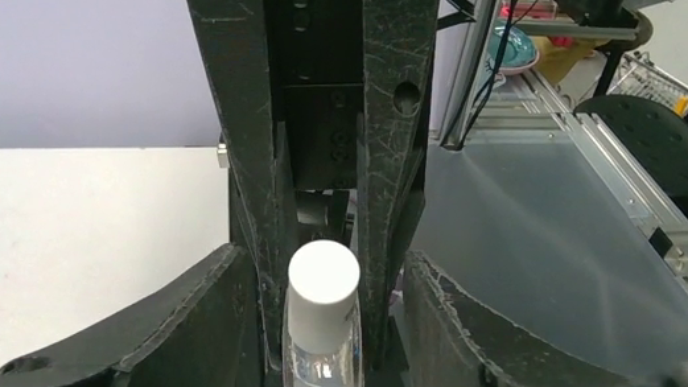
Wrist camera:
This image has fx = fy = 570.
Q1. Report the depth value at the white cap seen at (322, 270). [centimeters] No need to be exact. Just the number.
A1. 12

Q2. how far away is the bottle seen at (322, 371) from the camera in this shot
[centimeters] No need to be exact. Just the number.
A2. 14

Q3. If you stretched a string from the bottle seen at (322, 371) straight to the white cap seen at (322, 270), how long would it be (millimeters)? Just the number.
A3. 36

